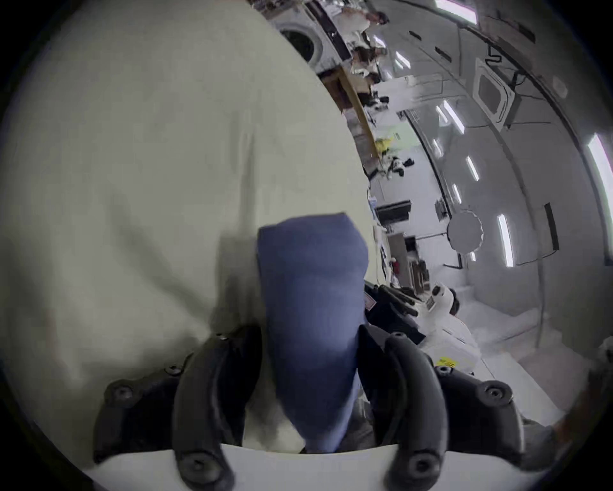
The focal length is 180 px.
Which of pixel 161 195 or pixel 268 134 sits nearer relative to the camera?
pixel 161 195

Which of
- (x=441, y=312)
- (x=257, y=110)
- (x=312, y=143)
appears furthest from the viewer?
(x=312, y=143)

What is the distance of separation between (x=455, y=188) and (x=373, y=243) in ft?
20.638

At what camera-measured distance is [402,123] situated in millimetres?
4199

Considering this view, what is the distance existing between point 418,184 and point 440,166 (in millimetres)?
1613

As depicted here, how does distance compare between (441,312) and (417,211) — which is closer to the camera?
(441,312)

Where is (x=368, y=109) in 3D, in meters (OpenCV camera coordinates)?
(1.434, -3.150, 3.277)

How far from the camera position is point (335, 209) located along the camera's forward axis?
28.6 cm

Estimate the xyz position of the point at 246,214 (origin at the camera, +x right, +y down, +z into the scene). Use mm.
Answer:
(-38, -20, 110)

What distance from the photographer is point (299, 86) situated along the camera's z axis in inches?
11.93

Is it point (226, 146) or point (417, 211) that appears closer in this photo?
point (226, 146)

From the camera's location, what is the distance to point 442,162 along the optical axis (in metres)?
4.780

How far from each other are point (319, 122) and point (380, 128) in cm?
562.5

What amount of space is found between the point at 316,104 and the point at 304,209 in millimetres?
413

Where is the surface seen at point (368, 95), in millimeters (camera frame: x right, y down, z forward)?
(846, -2044, 1829)

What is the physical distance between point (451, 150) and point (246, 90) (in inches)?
303.84

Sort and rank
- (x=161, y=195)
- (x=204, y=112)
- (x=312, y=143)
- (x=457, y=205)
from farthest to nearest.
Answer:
(x=457, y=205)
(x=312, y=143)
(x=204, y=112)
(x=161, y=195)

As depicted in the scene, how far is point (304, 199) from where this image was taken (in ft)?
0.626

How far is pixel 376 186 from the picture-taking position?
15.585 ft

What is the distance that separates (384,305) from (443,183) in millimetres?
6664

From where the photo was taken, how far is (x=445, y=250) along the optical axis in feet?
14.253

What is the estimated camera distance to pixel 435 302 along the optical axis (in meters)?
0.192

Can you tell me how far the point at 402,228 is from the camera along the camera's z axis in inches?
191.74
